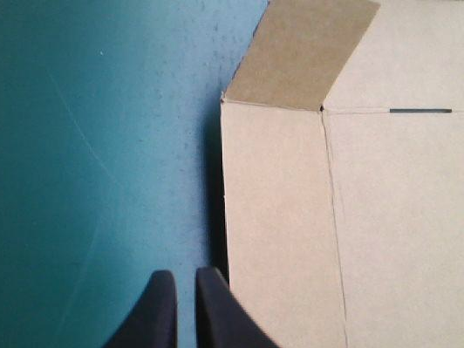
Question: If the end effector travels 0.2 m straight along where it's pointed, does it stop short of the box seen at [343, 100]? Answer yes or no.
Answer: yes

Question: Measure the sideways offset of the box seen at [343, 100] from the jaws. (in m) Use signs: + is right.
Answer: 0.135

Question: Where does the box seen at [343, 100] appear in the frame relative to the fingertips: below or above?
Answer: above

